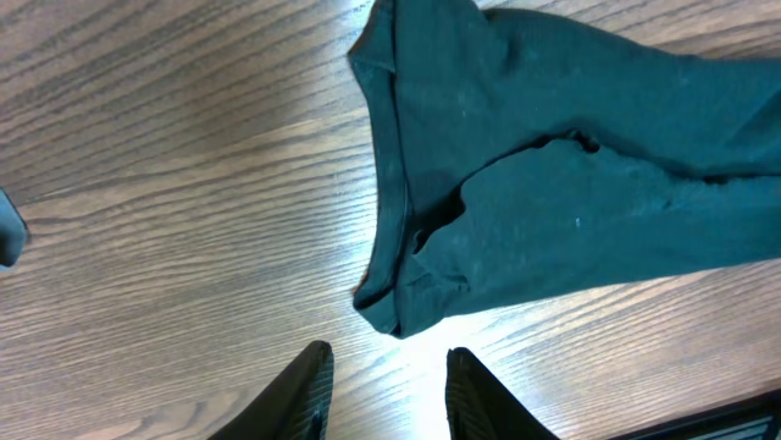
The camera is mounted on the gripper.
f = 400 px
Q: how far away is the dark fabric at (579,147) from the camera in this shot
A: Close to 0.199 metres.
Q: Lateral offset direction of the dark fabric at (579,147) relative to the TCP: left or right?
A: right
